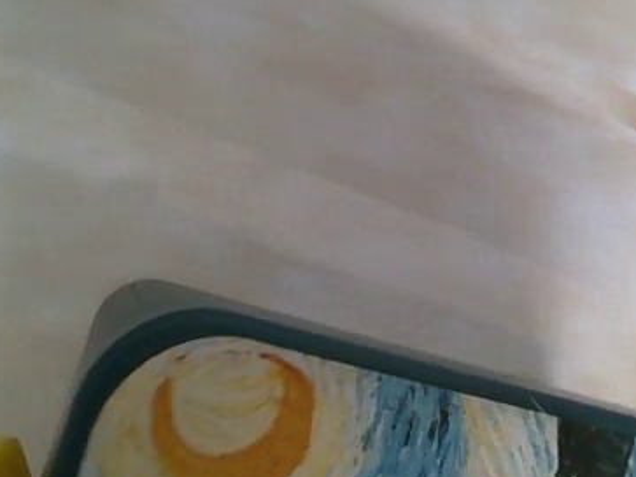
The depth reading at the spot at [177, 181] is 15.6 cm.
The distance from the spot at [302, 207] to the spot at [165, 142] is 3.4 cm.
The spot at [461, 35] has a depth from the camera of 17.7 cm.
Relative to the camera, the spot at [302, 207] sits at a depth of 16.5 cm.
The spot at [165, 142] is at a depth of 15.5 cm.
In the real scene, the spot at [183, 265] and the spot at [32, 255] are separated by 3.1 cm, point to point.
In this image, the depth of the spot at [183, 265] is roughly 15.6 cm.
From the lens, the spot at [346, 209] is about 16.8 cm away.
